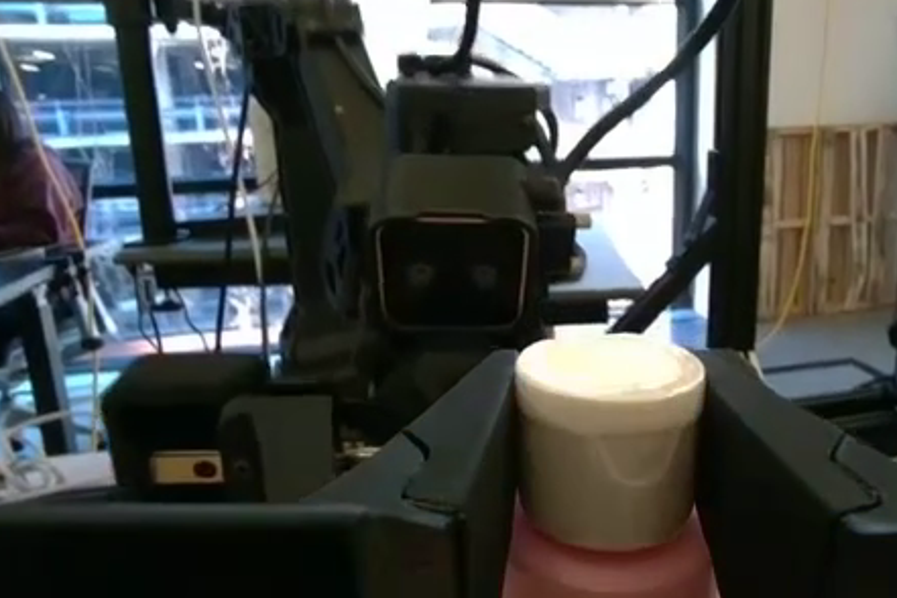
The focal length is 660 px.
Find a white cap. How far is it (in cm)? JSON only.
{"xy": [609, 383], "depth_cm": 8.5}
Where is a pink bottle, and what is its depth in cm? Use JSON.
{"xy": [568, 584], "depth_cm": 8.5}
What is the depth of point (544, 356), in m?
0.094
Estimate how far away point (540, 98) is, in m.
0.254
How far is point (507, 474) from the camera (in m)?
0.084
